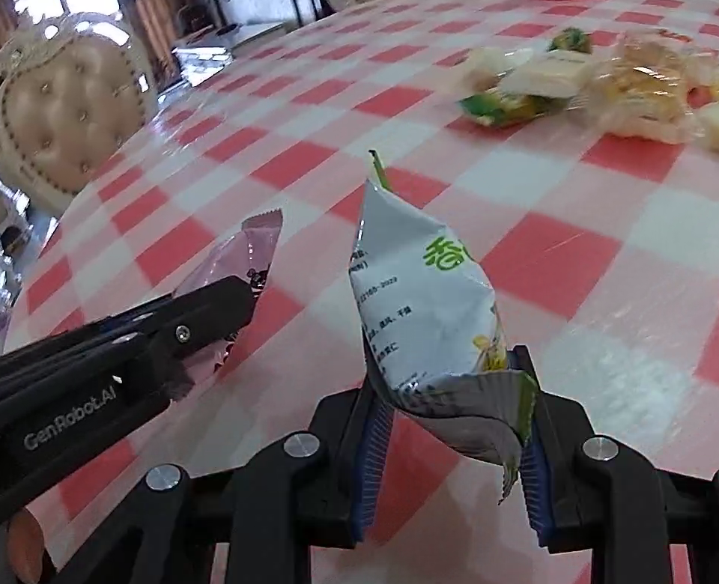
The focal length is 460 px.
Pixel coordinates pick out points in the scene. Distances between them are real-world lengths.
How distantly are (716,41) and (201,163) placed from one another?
553mm

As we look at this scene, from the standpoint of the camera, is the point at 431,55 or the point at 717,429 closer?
the point at 717,429

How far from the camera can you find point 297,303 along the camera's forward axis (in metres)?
0.232

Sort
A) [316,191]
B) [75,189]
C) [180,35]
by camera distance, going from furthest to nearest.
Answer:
[180,35] > [75,189] > [316,191]

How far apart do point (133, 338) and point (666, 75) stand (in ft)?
0.941

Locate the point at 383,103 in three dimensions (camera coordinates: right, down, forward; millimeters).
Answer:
(17, -167, 388)

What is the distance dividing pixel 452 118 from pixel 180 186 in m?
0.245

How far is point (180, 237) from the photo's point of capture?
32.1 cm

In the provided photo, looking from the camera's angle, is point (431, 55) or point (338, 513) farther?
point (431, 55)

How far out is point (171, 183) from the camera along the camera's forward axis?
0.407 metres

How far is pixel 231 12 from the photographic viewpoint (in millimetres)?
3556

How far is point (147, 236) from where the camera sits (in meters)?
0.344

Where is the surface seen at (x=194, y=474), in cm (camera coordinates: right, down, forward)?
(-7.3, 7.7, 17.8)

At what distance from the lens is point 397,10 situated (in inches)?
27.89

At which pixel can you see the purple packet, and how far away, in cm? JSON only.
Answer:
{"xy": [252, 258], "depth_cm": 17.2}

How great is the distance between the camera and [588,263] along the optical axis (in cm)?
19.0

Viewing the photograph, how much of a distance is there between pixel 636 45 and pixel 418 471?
284 millimetres

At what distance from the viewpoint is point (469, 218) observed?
239mm
